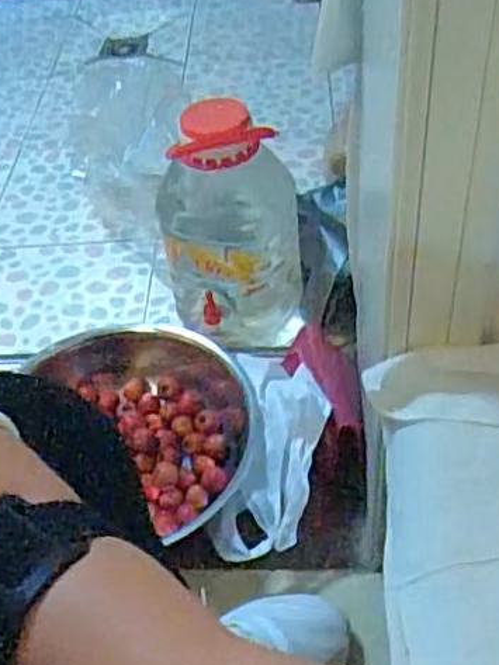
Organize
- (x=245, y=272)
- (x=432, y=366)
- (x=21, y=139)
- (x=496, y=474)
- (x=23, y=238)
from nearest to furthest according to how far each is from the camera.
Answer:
(x=496, y=474)
(x=432, y=366)
(x=245, y=272)
(x=23, y=238)
(x=21, y=139)

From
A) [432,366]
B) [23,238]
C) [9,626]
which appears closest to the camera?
[9,626]

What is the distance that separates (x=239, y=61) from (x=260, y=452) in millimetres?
975

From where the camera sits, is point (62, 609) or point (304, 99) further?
point (304, 99)

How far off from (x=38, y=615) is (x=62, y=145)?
1184 millimetres

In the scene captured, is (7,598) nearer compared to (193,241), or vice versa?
(7,598)

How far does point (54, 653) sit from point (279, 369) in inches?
24.94

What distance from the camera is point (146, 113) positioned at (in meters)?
1.19

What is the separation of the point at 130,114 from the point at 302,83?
1.334 feet

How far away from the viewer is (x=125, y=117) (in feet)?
3.88

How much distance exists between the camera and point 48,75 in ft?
4.70

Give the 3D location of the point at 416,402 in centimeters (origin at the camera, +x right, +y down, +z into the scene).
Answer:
(10.9, 4.5, 52.5)

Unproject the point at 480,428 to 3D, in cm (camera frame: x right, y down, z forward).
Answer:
(14.5, 6.0, 50.6)

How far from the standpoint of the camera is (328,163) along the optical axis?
1.26 metres

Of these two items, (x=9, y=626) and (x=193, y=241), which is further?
(x=193, y=241)

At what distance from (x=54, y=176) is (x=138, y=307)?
13.73 inches

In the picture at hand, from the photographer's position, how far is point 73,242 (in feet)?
3.84

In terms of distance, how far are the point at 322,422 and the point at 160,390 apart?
8.29 inches

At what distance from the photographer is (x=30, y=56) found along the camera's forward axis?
57.23 inches

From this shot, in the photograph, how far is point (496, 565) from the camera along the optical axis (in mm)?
446

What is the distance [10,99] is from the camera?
1.40m

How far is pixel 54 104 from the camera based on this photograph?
1.40m

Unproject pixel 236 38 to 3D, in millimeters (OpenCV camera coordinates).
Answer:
(-27, -586, 1557)
